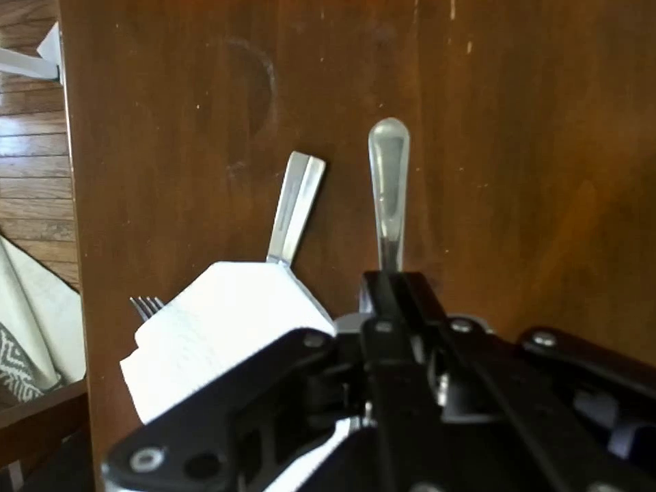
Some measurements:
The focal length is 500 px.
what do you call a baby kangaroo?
a joey

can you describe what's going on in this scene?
a black gripper is reaching over a tabletop, close to a piece of shiny cutlery with a rounded handle. beside it, a napkin partly covers more cutlery, with fork tines poking out one side. past the table's left edge you can see the floor and some patterned fabric.

Depth of the flat metal handle seen at [294, 209] from the viewer?
250 mm

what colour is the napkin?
the napkin is white.

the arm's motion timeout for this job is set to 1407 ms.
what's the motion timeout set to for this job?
it's set to 1407 ms.

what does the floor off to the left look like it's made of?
it looks like it's made of wooden boards.

